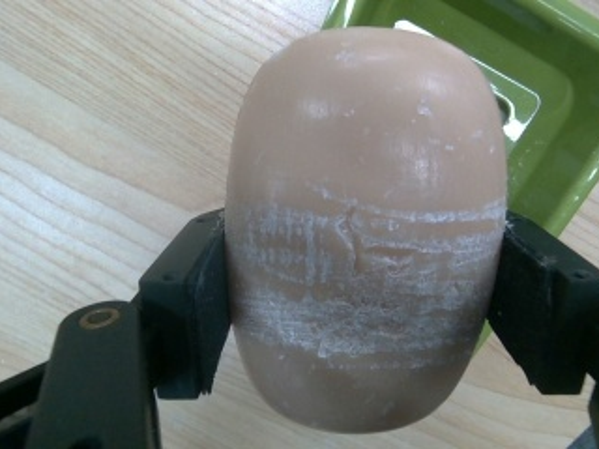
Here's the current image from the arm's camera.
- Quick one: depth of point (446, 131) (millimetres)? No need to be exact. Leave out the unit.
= 68
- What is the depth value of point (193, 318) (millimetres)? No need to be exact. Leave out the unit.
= 70
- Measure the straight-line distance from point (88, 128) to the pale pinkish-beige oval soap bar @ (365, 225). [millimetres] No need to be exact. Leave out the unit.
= 132
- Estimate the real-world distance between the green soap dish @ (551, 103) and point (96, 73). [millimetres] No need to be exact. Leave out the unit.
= 161
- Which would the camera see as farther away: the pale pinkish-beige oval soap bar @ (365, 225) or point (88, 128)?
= point (88, 128)
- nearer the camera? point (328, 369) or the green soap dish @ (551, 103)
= point (328, 369)
